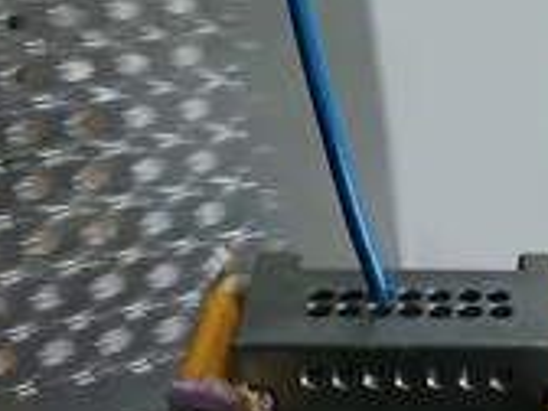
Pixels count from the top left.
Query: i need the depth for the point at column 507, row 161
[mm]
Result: Around 791 mm.
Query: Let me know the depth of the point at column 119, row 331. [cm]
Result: The point at column 119, row 331 sits about 37.1 cm away.
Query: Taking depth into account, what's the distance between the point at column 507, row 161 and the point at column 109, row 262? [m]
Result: They're about 0.492 m apart.
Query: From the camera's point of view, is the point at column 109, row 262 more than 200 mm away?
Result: Yes.
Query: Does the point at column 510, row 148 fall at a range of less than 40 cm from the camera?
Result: No.
